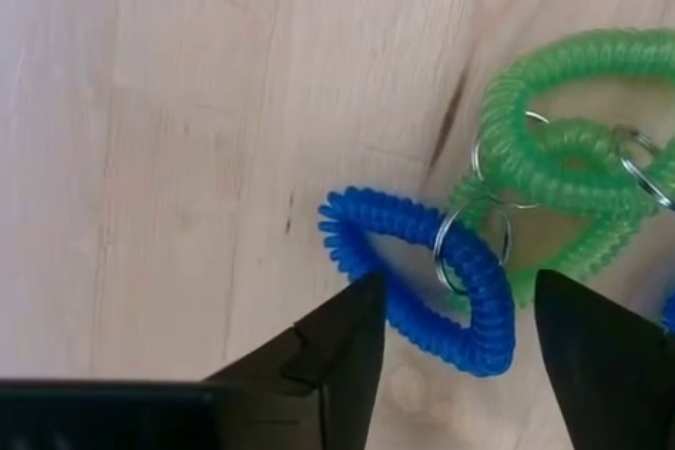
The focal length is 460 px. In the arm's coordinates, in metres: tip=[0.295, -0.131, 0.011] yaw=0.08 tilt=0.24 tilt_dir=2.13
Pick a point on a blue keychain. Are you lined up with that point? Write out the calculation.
Blue keychain: pixel (415, 281)
Spot straight below the gripper: (447, 288)
Offset right in the picture ≈ -0.009 m
Offset up in the picture ≈ -0.001 m
Picture right, in the arm's axes = (cos(yaw), sin(yaw)) = (cos(0.08), sin(0.08)) = (0.997, 0.080)
Picture up, in the arm's axes = (-sin(yaw), cos(yaw)) = (-0.080, 0.997)
Move = offset right × picture right + offset up × picture up = -0.009 × (0.997, 0.080) + (-0.001) × (-0.080, 0.997) = (-0.009, -0.002) m
Goal = tip + move = (0.295, -0.131) + (-0.009, -0.002) = (0.286, -0.133) m
Distance to move = √((-0.009)² + (-0.002)²) = 0.009 m
Lined up (within 0.02 m)? 0.009 < 0.02, so yes
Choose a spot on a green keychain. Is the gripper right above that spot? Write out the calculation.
Green keychain: pixel (607, 130)
Spot straight below the gripper: (447, 288)
Offset right in the picture ≈ 0.036 m
Offset up in the picture ≈ 0.037 m
Picture right, in the arm's axes = (cos(yaw), sin(yaw)) = (cos(0.08), sin(0.08)) = (0.997, 0.080)
Picture up, in the arm's axes = (-sin(yaw), cos(yaw)) = (-0.080, 0.997)
Move = offset right × picture right + offset up × picture up = 0.036 × (0.997, 0.080) + 0.037 × (-0.080, 0.997) = (0.033, 0.040) m
Goal = tip + move = (0.295, -0.131) + (0.033, 0.040) = (0.328, -0.091) m
Distance to move = √(0.033² + 0.040²) = 0.052 m
Lined up (within 0.02 m)? 0.052 ≥ 0.02, so no
